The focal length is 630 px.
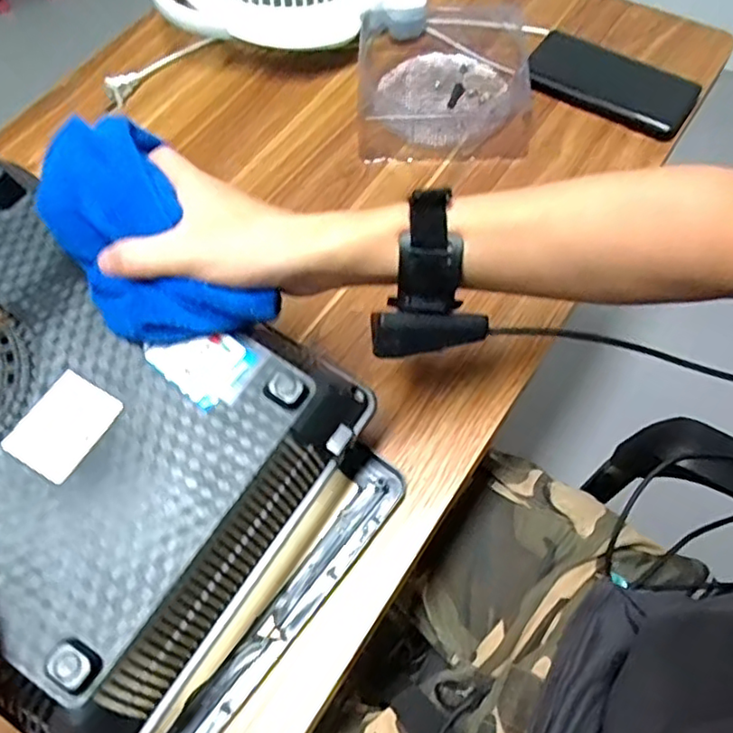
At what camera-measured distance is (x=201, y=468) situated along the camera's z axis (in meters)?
0.366

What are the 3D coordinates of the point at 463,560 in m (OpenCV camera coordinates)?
(0.096, 0.193, 0.626)

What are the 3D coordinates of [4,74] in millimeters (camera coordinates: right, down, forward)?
(-1222, -987, 2171)

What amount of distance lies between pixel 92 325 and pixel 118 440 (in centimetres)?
7.6

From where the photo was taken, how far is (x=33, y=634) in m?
0.324

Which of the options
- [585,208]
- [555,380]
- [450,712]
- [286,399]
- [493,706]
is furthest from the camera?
[555,380]

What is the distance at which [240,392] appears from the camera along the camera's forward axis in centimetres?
38.5

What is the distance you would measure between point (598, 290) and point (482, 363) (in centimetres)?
15.5

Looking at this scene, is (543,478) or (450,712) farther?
(543,478)

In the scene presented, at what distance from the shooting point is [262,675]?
41.5 cm

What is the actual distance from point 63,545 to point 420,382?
0.277 metres

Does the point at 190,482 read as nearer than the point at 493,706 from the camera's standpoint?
Yes

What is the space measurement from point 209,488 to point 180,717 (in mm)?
163

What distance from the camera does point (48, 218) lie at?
0.385 m

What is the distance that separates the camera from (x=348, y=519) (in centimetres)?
45.2

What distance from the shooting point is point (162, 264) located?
36.2 centimetres

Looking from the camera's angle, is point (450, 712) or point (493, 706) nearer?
point (493, 706)

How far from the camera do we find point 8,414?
1.229ft

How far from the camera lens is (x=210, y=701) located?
40.7cm

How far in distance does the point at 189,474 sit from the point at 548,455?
2.075 ft

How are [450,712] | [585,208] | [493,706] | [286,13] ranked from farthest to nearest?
1. [286,13]
2. [450,712]
3. [493,706]
4. [585,208]

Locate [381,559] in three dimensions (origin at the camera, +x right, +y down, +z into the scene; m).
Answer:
(0.012, 0.143, 0.470)

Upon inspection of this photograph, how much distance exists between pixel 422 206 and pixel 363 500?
0.214 m
